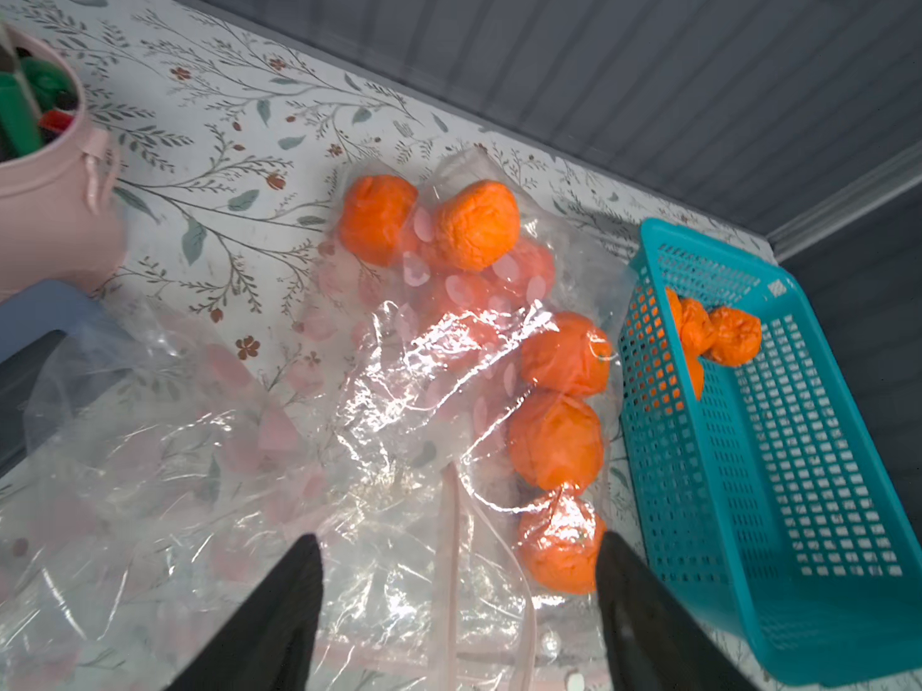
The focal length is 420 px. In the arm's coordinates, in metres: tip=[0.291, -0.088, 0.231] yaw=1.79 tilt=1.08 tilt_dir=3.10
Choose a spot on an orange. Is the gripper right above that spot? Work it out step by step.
Orange: at (479, 217)
Going straight down, the gripper lands at: (306, 578)
Offset right in the image ≈ 0.064 m
Offset up in the image ≈ 0.203 m
Image right, in the arm's axes = (cos(yaw), sin(yaw)) = (cos(1.79), sin(1.79)) = (-0.217, 0.976)
Image up, in the arm's axes = (-sin(yaw), cos(yaw)) = (-0.976, -0.217)
Move = offset right * image right + offset up * image up = 0.064 * (-0.217, 0.976) + 0.203 * (-0.976, -0.217) = (-0.212, 0.018) m
New position = tip + move = (0.291, -0.088) + (-0.212, 0.018) = (0.079, -0.070) m
Distance to move = sqrt((-0.212)^2 + 0.018^2) = 0.213 m
Lined up (within 0.02 m)? 0.213 >= 0.02, so no
